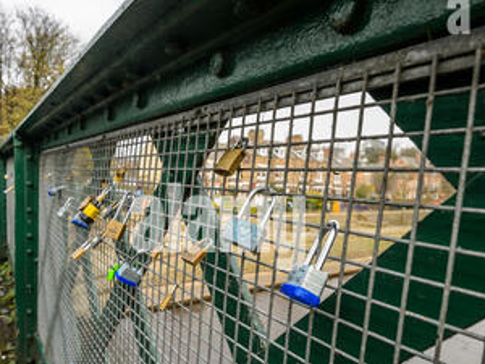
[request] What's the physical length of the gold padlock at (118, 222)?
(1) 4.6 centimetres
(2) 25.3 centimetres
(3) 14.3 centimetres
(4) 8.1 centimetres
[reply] 4
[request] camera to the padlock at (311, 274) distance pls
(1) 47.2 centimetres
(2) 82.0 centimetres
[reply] 1
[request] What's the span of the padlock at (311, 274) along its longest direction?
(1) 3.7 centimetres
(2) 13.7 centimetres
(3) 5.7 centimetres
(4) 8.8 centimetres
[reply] 4
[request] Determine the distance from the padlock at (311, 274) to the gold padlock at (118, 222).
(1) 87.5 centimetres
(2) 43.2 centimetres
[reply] 2
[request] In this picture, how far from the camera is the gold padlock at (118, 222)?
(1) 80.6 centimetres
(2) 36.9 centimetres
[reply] 1
